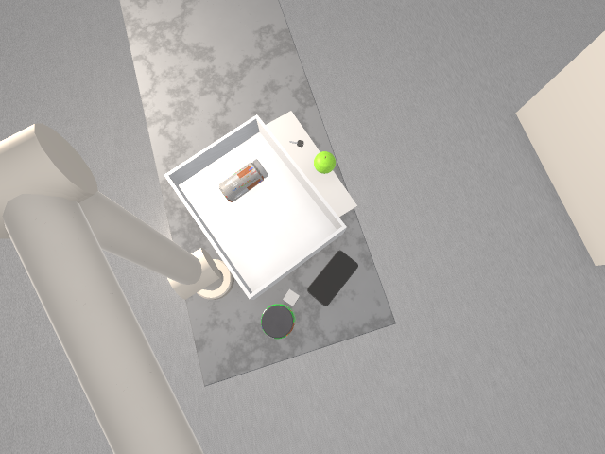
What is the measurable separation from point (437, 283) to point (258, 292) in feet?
3.371

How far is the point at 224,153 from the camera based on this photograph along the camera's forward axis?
95.9 cm

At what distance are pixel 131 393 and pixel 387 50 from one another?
2004 mm

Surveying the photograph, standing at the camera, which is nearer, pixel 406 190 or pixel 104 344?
pixel 104 344

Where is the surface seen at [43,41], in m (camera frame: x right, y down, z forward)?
(-1.452, -1.043, 1.856)

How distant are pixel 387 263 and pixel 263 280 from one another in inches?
32.90

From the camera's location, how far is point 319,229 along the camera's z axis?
91.0cm

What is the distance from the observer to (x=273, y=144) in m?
0.925

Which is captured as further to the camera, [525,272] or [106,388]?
[525,272]

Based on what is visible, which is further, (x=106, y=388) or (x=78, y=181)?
(x=78, y=181)

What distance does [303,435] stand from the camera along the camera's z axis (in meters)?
1.378

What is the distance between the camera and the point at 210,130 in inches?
38.97

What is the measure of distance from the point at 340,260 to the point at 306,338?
0.219 m

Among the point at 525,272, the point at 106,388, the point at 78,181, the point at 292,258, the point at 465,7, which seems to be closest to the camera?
the point at 106,388

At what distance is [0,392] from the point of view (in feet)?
4.670

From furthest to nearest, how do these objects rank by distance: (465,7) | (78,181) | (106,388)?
(465,7), (78,181), (106,388)

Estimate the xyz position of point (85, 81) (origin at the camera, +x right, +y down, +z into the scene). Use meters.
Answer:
(-1.176, -0.786, 1.791)

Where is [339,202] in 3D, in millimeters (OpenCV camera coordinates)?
(105, -68, 931)

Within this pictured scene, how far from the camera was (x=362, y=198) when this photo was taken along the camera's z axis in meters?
1.624

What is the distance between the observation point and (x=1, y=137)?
1714mm

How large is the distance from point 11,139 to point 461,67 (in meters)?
2.038

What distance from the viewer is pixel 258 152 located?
0.966 meters

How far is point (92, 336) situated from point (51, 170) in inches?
5.84
